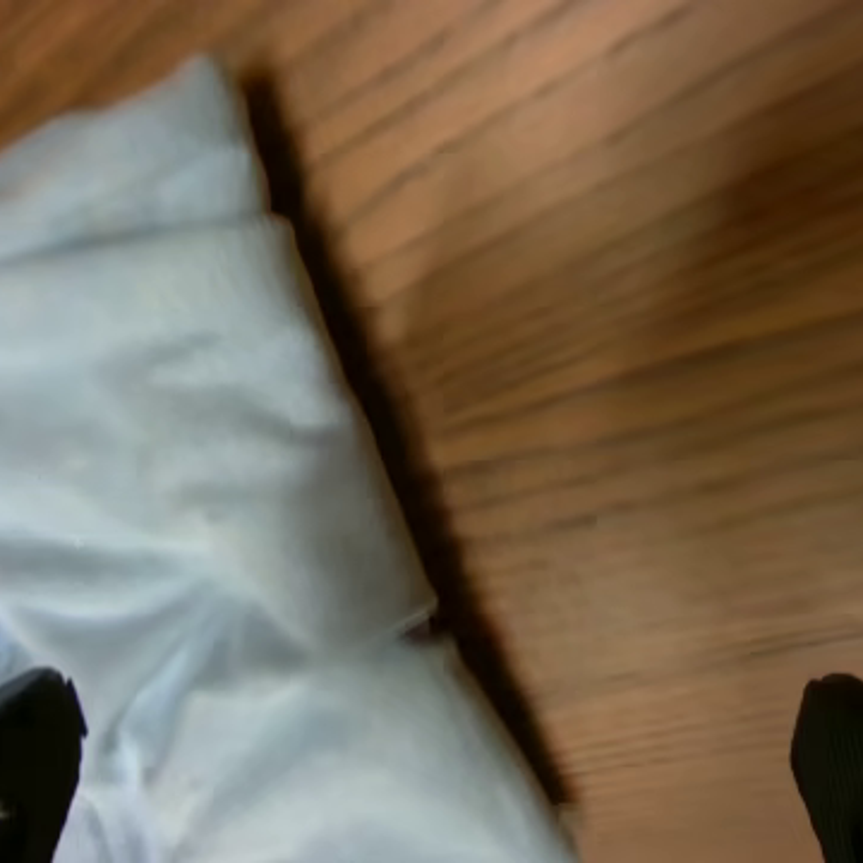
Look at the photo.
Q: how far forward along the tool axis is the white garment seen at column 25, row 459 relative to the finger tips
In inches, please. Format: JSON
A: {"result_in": 3.8}
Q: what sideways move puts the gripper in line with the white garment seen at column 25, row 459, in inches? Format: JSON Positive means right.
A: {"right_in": -4.0}
